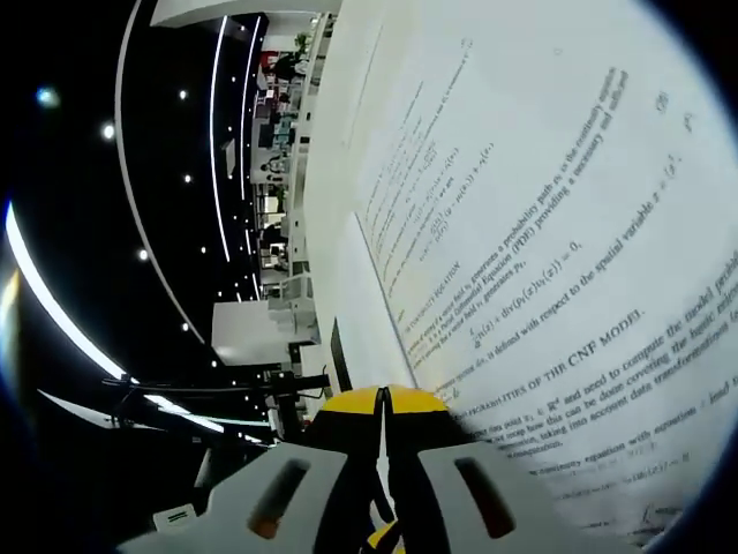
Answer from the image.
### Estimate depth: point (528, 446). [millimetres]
About 54mm

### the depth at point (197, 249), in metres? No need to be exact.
About 3.66m

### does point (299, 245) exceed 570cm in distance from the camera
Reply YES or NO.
NO

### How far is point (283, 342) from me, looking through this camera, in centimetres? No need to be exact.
About 401cm

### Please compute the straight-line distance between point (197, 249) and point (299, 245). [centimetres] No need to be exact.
About 279cm

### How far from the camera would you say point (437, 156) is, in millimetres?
About 99mm

